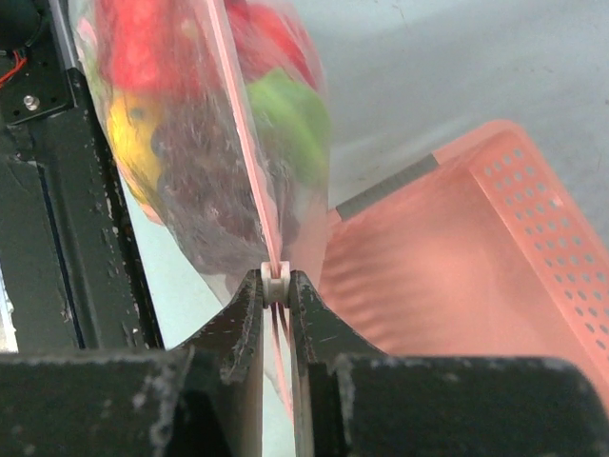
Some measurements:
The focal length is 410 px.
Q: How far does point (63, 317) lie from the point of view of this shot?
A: 36.3 centimeters
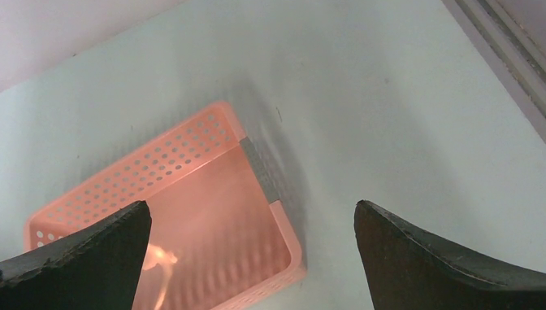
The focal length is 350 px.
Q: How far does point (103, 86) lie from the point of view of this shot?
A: 60.1 centimeters
